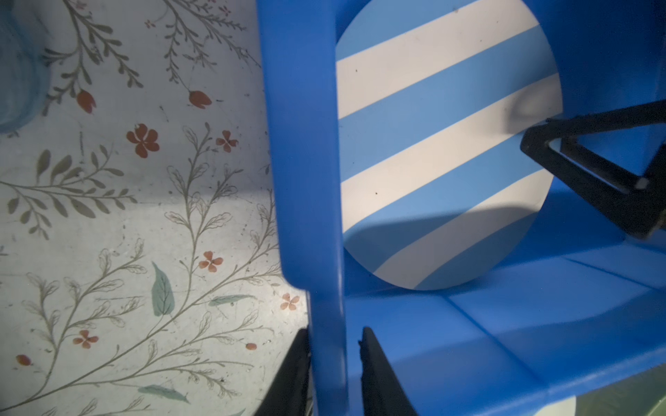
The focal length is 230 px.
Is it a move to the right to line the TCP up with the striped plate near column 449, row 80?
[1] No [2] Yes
2
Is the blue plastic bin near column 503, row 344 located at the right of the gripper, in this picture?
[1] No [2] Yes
2
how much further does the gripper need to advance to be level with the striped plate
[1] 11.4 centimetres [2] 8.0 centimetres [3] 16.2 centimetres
1
